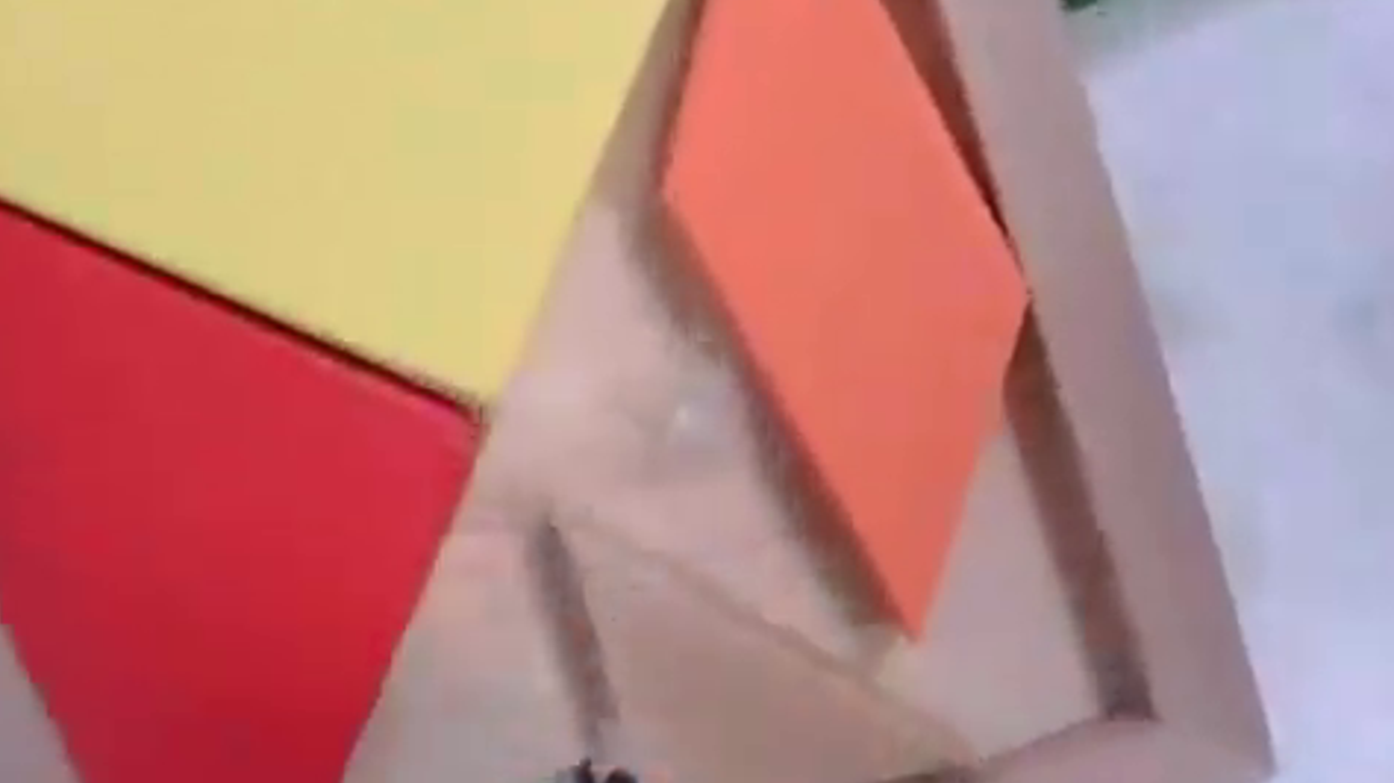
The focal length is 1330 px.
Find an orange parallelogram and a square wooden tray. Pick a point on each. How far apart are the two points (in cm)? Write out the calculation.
Orange parallelogram: pixel (848, 257), depth ≈ 11.8 cm
Square wooden tray: pixel (1151, 643), depth ≈ 12.8 cm
Difference across the image ≈ 4.6 cm
Depth difference = 12.8 - 11.8 = 1.0 cm
Distance = √(difference across the image² + depth difference²) = √(4.6² + 1.0²) = 4.7 cm
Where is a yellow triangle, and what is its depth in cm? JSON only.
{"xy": [324, 78], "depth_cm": 11.1}
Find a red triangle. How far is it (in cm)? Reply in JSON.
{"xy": [148, 522], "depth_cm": 12.0}
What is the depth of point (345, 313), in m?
0.116
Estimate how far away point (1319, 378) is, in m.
0.126
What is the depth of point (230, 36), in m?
0.110
